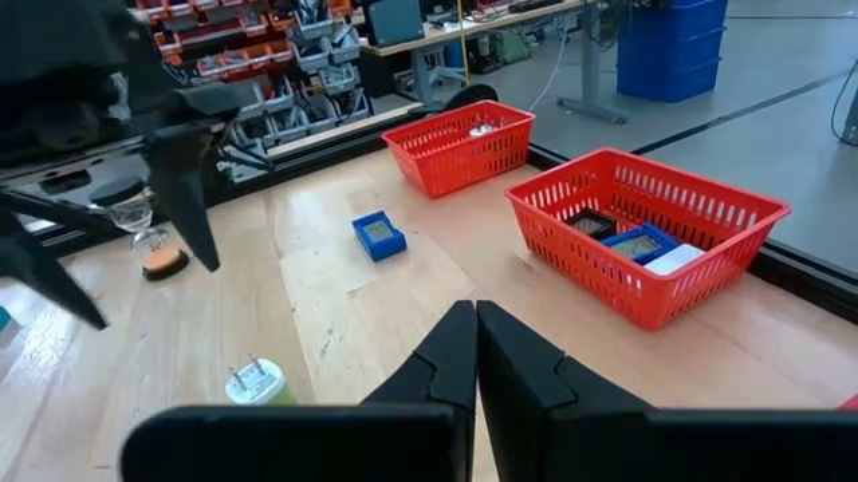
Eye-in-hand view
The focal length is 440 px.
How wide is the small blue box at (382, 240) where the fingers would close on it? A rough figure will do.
About 3 cm across.
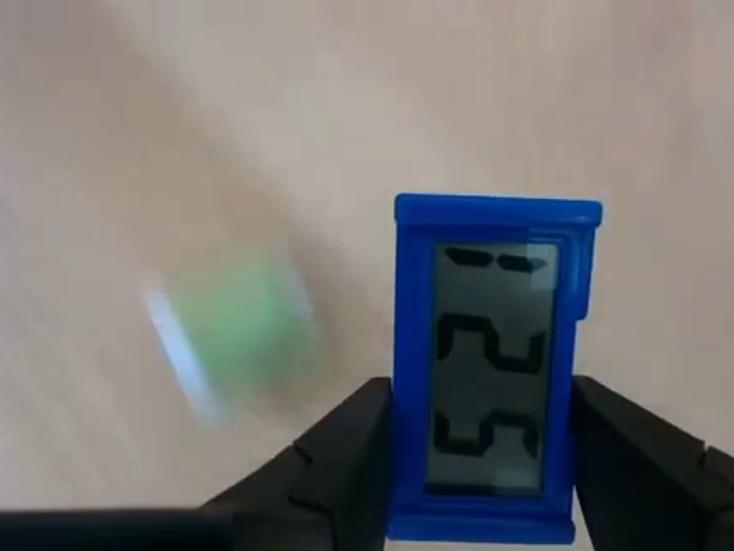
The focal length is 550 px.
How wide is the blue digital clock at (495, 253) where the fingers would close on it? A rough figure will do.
About 3 cm across.
